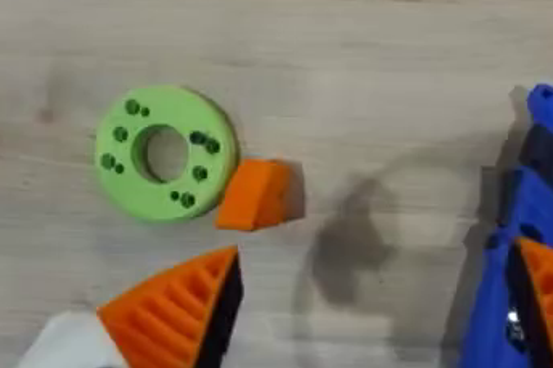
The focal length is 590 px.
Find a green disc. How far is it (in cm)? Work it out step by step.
Position in the image: (163, 106)
Edges: (133, 214), (194, 92)
Apparent span = √((194 - 133)² + (214 - 92)²) = 136 px
True span ≈ 8.8 cm
Depth = focal length · true span / apparent span = 590 · 8.8 / 136 = 38.2 cm
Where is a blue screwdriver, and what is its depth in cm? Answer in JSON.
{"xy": [548, 190], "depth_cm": 34.4}
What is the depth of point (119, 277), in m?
0.402
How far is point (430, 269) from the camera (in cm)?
38.8
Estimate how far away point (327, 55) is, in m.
0.384
